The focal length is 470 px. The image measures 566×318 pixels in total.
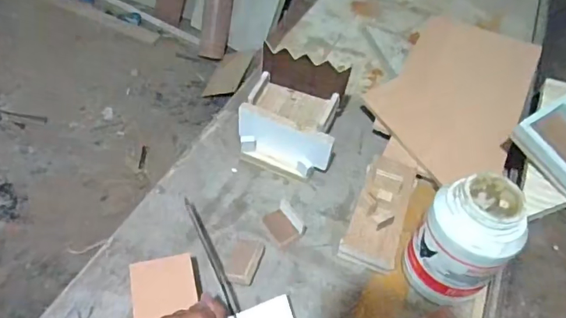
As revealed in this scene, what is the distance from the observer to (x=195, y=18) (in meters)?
2.41

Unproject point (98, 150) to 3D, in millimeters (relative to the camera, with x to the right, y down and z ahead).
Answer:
(-707, -32, 1787)

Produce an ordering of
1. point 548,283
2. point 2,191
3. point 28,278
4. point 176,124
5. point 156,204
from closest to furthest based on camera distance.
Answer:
point 548,283 → point 156,204 → point 28,278 → point 2,191 → point 176,124

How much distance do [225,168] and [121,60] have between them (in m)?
1.71

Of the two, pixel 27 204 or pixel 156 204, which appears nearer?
pixel 156 204

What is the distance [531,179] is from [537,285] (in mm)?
150

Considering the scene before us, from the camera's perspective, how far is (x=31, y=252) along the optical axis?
1526 millimetres

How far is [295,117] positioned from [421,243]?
0.865 ft

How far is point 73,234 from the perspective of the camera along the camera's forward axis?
1596 millimetres

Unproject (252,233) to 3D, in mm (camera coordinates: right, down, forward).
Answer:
(-38, 94, 586)

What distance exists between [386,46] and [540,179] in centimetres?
43.5

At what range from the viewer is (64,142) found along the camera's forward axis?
1.78m

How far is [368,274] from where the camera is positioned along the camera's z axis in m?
0.57

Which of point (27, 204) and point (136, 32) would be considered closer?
point (27, 204)

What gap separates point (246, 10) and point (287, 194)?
1.83m

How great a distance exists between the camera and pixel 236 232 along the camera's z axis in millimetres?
587

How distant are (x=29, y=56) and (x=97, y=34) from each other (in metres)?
0.33

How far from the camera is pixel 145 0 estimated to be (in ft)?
8.16

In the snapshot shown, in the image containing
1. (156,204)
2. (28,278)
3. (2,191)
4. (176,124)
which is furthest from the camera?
(176,124)

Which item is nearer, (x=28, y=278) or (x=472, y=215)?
(x=472, y=215)

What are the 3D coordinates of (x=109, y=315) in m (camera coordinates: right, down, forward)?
(-0.188, 0.169, 0.505)

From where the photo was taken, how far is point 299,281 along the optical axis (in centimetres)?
55.4

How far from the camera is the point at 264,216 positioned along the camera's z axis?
1.948ft
